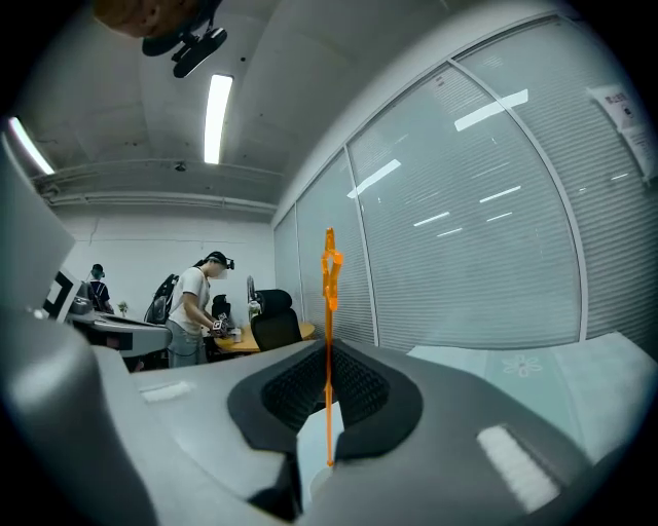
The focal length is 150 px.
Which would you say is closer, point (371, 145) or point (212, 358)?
point (371, 145)

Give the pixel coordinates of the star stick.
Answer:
(329,309)

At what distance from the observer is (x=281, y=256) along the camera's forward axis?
8.784 ft

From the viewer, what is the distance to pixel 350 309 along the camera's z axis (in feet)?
4.008

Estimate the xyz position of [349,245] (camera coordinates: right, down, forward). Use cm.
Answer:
(16.2, -13.7, 125.0)

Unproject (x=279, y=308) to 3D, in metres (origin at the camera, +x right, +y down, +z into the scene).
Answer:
(-0.342, 0.322, 1.017)

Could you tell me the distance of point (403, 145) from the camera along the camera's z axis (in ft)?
2.706

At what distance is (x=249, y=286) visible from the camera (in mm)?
2301

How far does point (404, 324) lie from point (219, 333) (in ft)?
4.119

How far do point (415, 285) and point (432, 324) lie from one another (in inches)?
9.01

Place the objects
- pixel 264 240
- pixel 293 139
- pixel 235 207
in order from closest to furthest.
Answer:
pixel 293 139, pixel 235 207, pixel 264 240

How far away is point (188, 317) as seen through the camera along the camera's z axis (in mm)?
906

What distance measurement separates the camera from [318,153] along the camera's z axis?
5.526 ft

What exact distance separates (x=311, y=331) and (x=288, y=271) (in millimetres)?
1176

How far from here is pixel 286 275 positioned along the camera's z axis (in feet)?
7.951

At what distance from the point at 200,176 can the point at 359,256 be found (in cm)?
338.2

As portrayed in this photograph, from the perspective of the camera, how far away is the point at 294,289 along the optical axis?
2159 mm

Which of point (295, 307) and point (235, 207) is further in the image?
point (235, 207)
